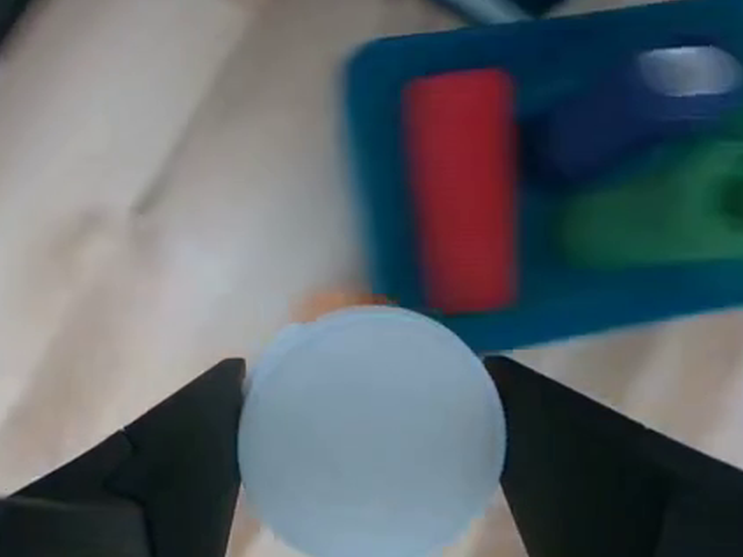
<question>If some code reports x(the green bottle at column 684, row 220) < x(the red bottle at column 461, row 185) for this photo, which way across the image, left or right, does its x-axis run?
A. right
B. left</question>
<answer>B. left</answer>
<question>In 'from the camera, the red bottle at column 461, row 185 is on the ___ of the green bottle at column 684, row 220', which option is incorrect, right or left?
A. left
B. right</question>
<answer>B. right</answer>
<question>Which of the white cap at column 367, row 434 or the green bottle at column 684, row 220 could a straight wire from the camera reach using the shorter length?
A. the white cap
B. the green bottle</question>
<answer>A. the white cap</answer>
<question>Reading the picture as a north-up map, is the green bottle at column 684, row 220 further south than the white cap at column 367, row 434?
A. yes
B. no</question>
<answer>B. no</answer>
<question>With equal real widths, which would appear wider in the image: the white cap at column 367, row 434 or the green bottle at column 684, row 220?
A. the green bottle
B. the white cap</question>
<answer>B. the white cap</answer>
